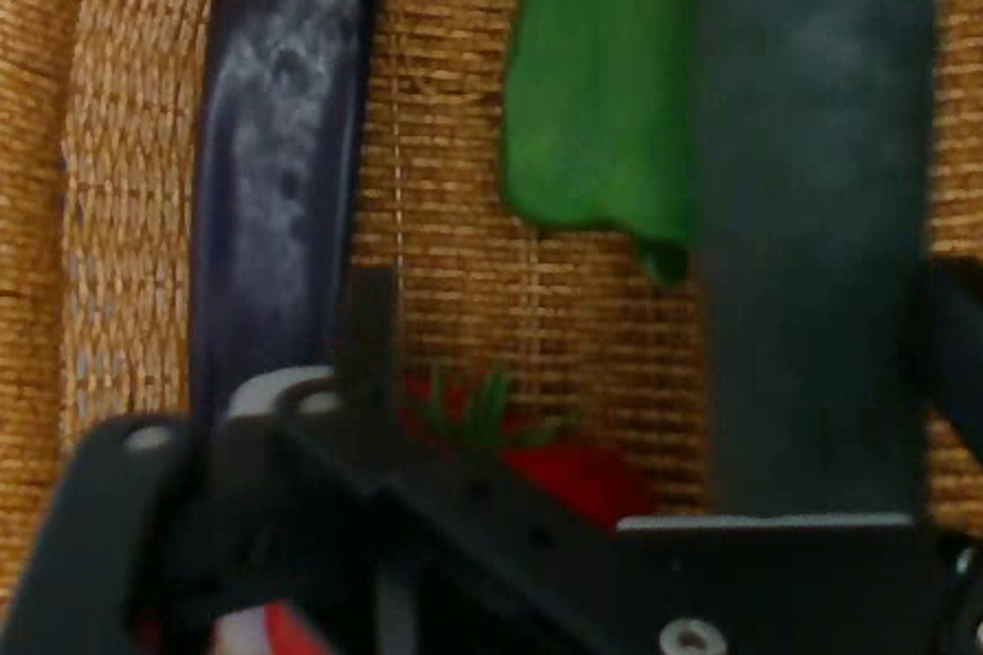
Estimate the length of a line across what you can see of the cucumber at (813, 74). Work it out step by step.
Actual span ~ 3.1 cm
Opposite edges: (694, 77), (933, 73)
Span in pixels = sqrt((933 - 694)**2 + (77 - 73)**2) = 239 px
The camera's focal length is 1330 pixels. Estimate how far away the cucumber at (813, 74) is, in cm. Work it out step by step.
Distance = focal length * actual span / span in pixels = 1330 * 3.1 / 239 = 17.3 cm
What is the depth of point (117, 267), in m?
0.298
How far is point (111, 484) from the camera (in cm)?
12.5
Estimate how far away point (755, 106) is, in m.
0.179
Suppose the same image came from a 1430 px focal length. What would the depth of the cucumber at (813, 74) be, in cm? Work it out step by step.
Distance = focal length * actual span / span in pixels = 1430 * 3.1 / 239 = 18.5 cm
